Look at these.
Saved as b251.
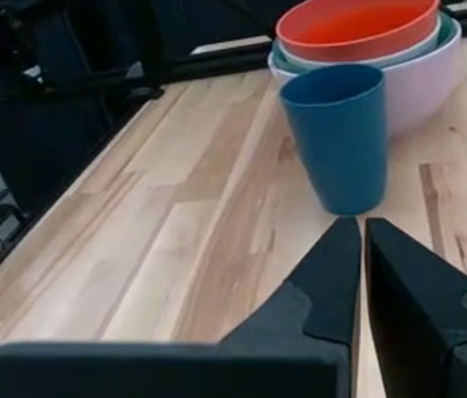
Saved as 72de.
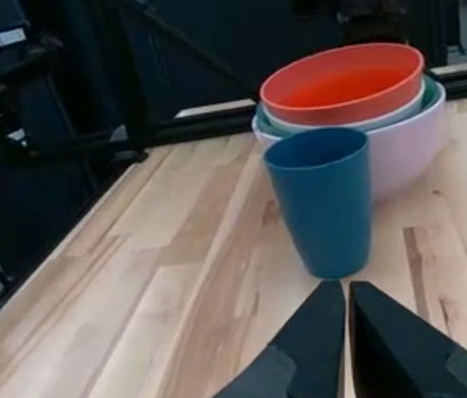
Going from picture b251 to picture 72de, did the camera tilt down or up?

Up

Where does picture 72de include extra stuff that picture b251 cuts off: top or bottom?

Top

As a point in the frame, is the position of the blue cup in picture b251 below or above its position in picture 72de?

Above

